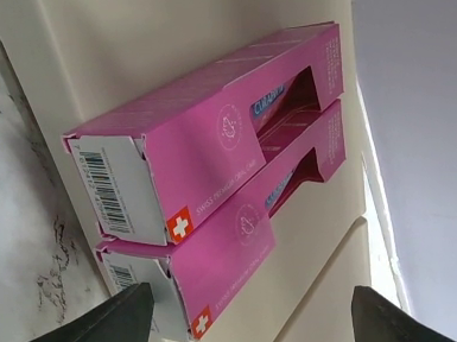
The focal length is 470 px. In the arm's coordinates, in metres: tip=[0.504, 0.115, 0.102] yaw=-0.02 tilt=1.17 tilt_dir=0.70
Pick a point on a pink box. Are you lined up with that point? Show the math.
Pink box: pixel (165, 157)
Going straight down, the gripper lands at: (206, 283)
Offset right in the picture ≈ -0.018 m
Offset up in the picture ≈ 0.044 m
Picture right, in the arm's axes = (cos(yaw), sin(yaw)) = (cos(-0.02), sin(-0.02)) = (1.000, -0.020)
Picture up, in the arm's axes = (-sin(yaw), cos(yaw)) = (0.020, 1.000)
Move = offset right × picture right + offset up × picture up = -0.018 × (1.000, -0.020) + 0.044 × (0.020, 1.000) = (-0.017, 0.044) m
New position = tip + move = (0.504, 0.115) + (-0.017, 0.044) = (0.487, 0.159) m
Length of the move = √((-0.017)² + 0.044²) = 0.047 m
Lined up (within 0.02 m)? 0.047 ≥ 0.02, so no
